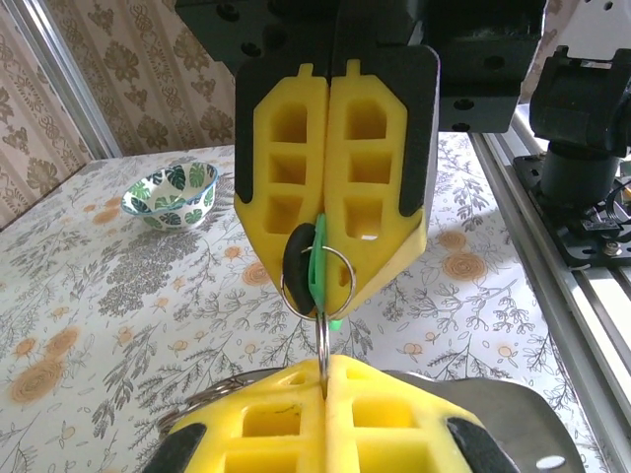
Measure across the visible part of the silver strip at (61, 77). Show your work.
Physical size: about 5.4 cm
Edges: (51, 83), (78, 69)
Size in the image = sqrt((78 - 51)^2 + (83 - 69)^2) = 30 px
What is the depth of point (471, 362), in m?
0.282
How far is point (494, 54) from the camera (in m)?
0.111
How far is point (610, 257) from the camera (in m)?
0.327
